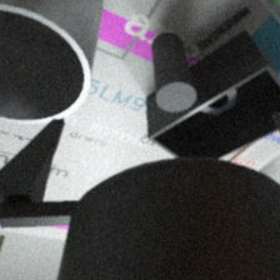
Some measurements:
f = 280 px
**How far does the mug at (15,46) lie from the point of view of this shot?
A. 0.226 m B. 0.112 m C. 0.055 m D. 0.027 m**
A

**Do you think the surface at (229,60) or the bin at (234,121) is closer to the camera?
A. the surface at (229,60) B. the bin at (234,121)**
A

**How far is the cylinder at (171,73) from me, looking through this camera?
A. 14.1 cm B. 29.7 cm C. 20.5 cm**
C

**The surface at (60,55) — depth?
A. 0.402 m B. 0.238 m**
B

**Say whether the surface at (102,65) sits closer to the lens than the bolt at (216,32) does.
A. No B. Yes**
A

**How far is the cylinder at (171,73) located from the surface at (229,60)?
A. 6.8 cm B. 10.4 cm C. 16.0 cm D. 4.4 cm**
A

